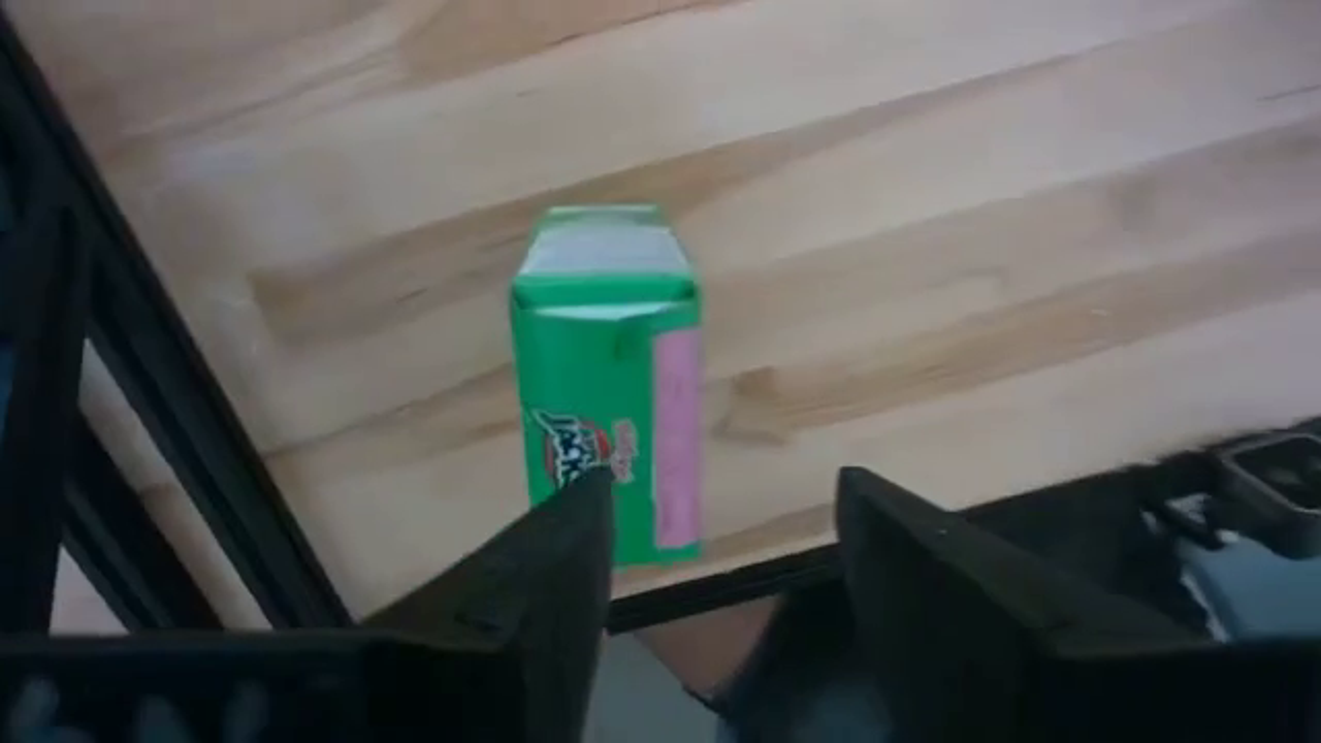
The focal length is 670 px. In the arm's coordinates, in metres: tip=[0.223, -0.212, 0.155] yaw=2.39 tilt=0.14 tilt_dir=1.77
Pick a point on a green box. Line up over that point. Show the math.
Green box: pixel (603, 298)
Spot straight below the gripper: (692, 392)
Error right in the picture: about -0.018 m
Error up in the picture: about 0.021 m
Picture right, in the arm's axes = (cos(yaw), sin(yaw)) = (cos(2.39), sin(2.39)) = (-0.731, 0.683)
Picture up, in the arm's axes = (-sin(yaw), cos(yaw)) = (-0.683, -0.731)
Move = error right * picture right + error up * picture up = -0.018 * (-0.731, 0.683) + 0.021 * (-0.683, -0.731) = (-0.001, -0.028) m
Target = tip + move = (0.223, -0.212) + (-0.001, -0.028) = (0.222, -0.240) m
Length of the move = sqrt((-0.001)^2 + (-0.028)^2) = 0.028 m
Already lined up (within 0.02 m)? 0.028 >= 0.02, so no
